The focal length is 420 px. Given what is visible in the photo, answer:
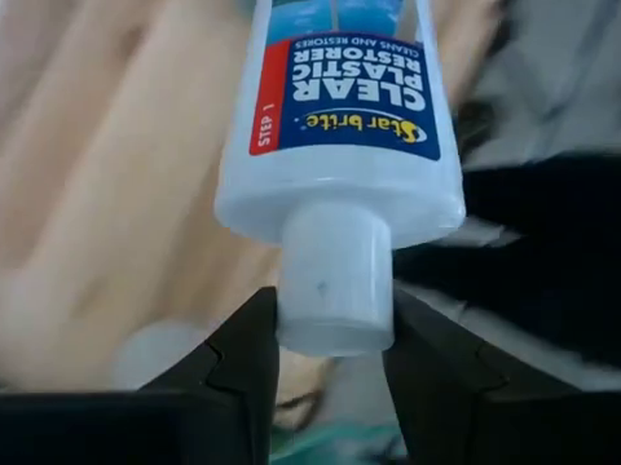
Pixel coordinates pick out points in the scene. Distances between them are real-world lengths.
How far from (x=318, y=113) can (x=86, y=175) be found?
256mm

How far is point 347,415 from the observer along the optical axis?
45.7 centimetres

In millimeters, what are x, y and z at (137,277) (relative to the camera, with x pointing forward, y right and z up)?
(333, -140, -36)

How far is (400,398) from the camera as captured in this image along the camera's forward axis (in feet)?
0.29

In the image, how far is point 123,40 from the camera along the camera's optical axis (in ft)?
0.95

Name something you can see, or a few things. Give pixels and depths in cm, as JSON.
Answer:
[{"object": "small blue-labelled white bottle", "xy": [339, 142], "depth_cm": 9.5}]

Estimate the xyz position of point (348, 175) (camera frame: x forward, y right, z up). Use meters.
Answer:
(0.092, 0.008, 0.013)

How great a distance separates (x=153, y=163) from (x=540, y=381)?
31.0 centimetres

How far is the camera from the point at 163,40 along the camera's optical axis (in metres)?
0.30

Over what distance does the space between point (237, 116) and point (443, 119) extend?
53 mm

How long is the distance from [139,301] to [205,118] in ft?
0.52

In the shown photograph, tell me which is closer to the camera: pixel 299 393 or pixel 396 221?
pixel 396 221

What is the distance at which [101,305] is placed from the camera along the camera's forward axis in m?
0.32

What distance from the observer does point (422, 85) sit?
0.11 meters

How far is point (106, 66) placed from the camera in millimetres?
287

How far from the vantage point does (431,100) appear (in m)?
0.11

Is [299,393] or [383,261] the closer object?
[383,261]

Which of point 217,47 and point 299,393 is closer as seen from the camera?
point 217,47
